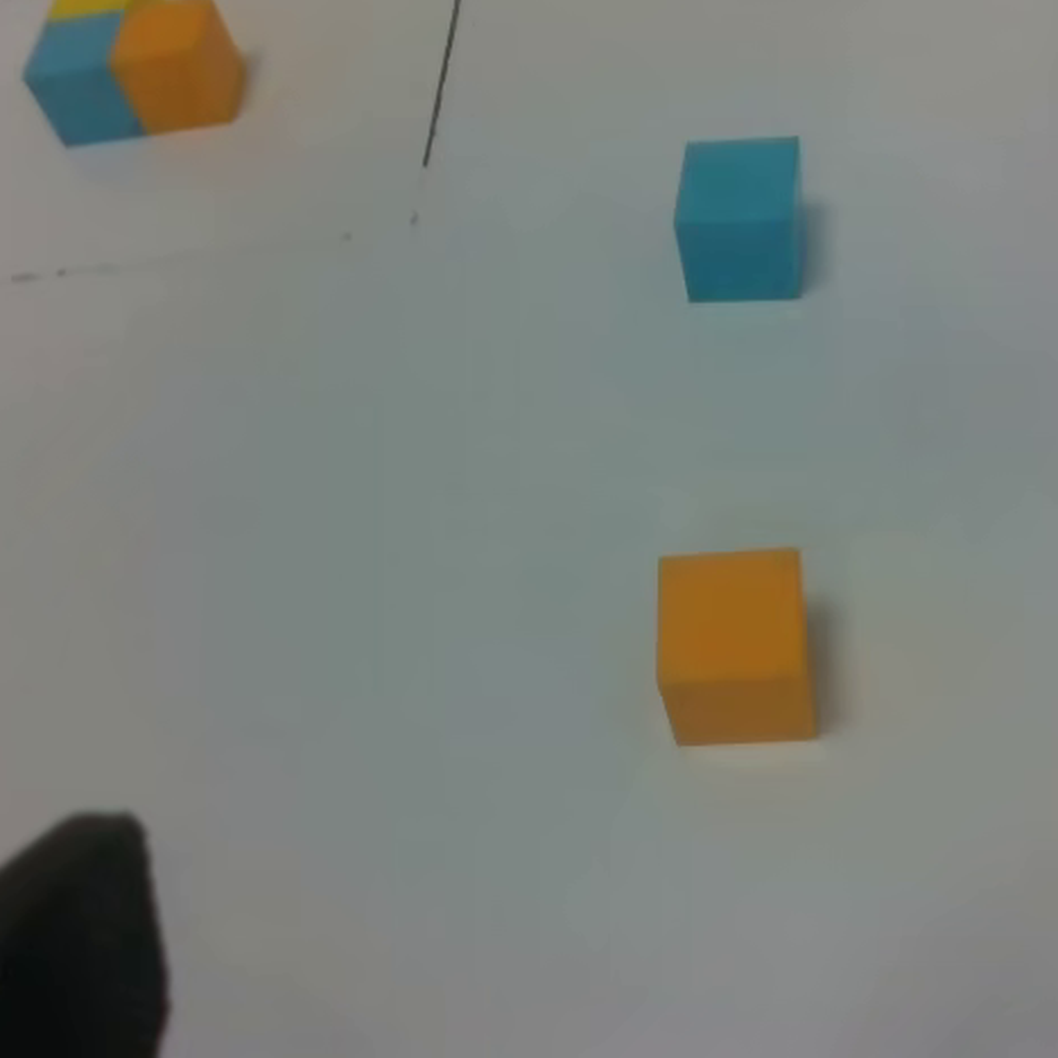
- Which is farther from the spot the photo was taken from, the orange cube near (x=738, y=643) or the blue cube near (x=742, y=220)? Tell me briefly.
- The blue cube is further away.
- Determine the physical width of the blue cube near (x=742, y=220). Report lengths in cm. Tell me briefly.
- 4.3 centimetres
